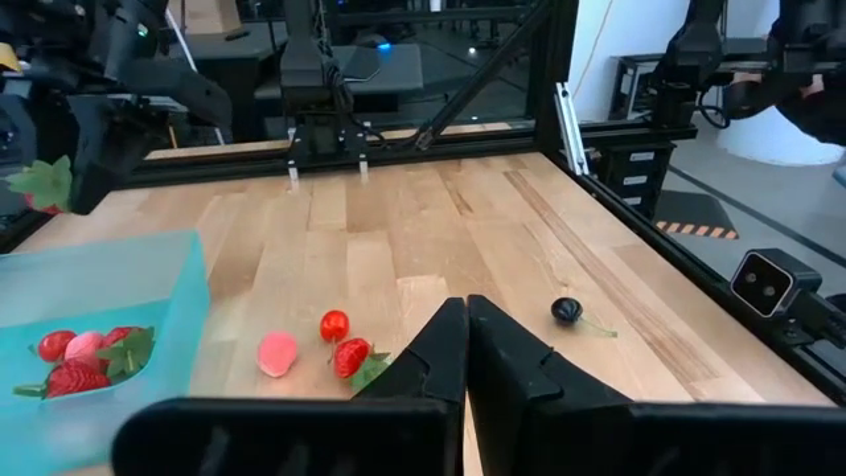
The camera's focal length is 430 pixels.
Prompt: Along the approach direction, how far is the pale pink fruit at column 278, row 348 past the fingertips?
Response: Something like 18 cm.

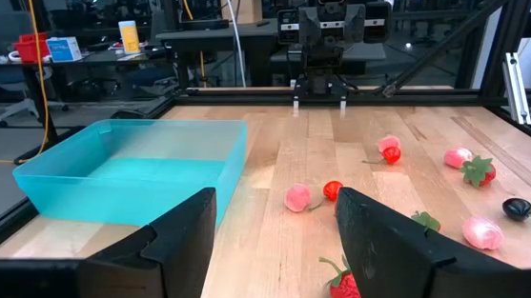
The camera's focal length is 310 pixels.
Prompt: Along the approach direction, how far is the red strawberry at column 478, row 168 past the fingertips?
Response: Something like 26 cm.

